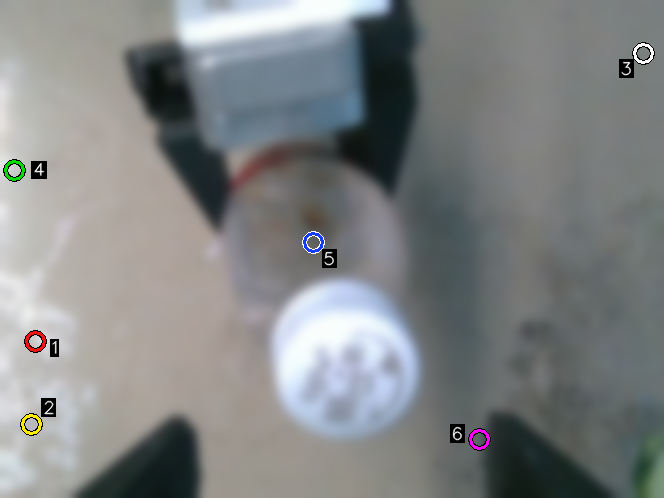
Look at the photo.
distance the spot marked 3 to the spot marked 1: 545 millimetres
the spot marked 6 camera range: 389 millimetres
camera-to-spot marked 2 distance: 315 millimetres
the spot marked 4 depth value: 334 millimetres
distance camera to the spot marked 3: 487 millimetres
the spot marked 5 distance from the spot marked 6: 302 millimetres
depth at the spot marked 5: 147 millimetres
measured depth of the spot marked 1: 323 millimetres
